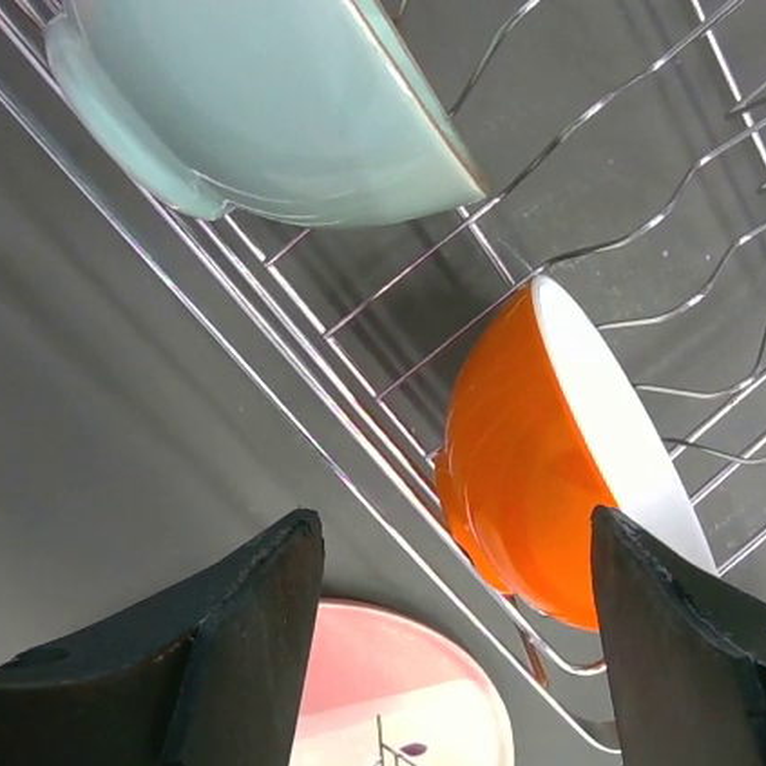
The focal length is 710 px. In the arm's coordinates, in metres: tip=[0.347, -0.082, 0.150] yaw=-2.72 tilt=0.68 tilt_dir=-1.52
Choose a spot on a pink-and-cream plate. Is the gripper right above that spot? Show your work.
Pink-and-cream plate: pixel (388, 763)
Spot straight below the gripper: (361, 407)
Offset right in the picture ≈ 0.006 m
Offset up in the picture ≈ -0.164 m
Picture right, in the arm's axes = (cos(yaw), sin(yaw)) = (cos(-2.72), sin(-2.72)) = (-0.912, -0.409)
Picture up, in the arm's axes = (-sin(yaw), cos(yaw)) = (0.409, -0.912)
Move = offset right × picture right + offset up × picture up = 0.006 × (-0.912, -0.409) + (-0.164) × (0.409, -0.912) = (-0.073, 0.147) m
New position = tip + move = (0.347, -0.082) + (-0.073, 0.147) = (0.274, 0.065) m
Length of the move = √((-0.073)² + 0.147²) = 0.164 m
Lined up (within 0.02 m)? 0.164 ≥ 0.02, so no
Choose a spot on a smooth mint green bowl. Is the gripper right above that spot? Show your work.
Smooth mint green bowl: pixel (261, 109)
Spot straight below the gripper: (361, 407)
Offset right in the picture ≈ -0.034 m
Offset up in the picture ≈ 0.081 m
Picture right, in the arm's axes = (cos(yaw), sin(yaw)) = (cos(-2.72), sin(-2.72)) = (-0.912, -0.409)
Picture up, in the arm's axes = (-sin(yaw), cos(yaw)) = (0.409, -0.912)
Move = offset right × picture right + offset up × picture up = -0.034 × (-0.912, -0.409) + 0.081 × (0.409, -0.912) = (0.064, -0.060) m
New position = tip + move = (0.347, -0.082) + (0.064, -0.060) = (0.411, -0.142) m
Length of the move = √(0.064² + (-0.060)²) = 0.088 m
Lined up (within 0.02 m)? 0.088 ≥ 0.02, so no
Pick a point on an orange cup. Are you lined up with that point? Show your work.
Orange cup: pixel (540, 462)
Spot straight below the gripper: (361, 407)
Offset right in the picture ≈ 0.033 m
Offset up in the picture ≈ 0.003 m
Picture right, in the arm's axes = (cos(yaw), sin(yaw)) = (cos(-2.72), sin(-2.72)) = (-0.912, -0.409)
Picture up, in the arm's axes = (-sin(yaw), cos(yaw)) = (0.409, -0.912)
Move = offset right × picture right + offset up × picture up = 0.033 × (-0.912, -0.409) + 0.003 × (0.409, -0.912) = (-0.029, -0.016) m
New position = tip + move = (0.347, -0.082) + (-0.029, -0.016) = (0.318, -0.098) m
Length of the move = √((-0.029)² + (-0.016)²) = 0.033 m
Lined up (within 0.02 m)? 0.033 ≥ 0.02, so no
